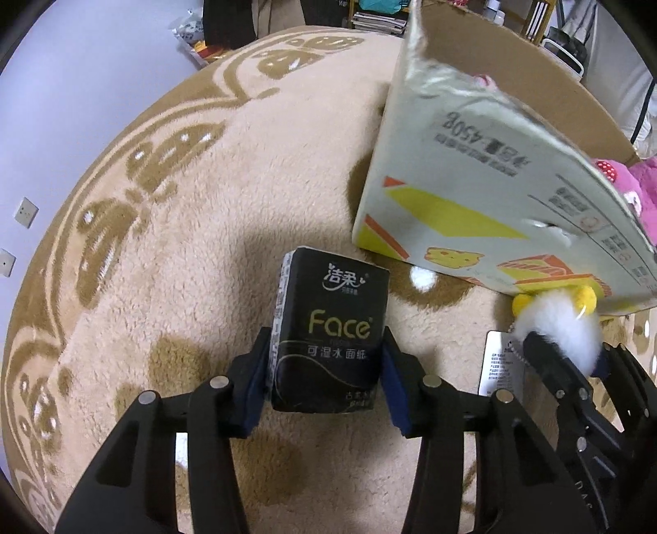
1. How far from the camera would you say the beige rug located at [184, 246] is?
13.9 centimetres.
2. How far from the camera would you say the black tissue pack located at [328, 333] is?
9.2 centimetres.
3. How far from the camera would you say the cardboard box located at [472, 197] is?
6.6 centimetres.
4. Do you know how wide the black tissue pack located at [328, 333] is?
4.5 centimetres.
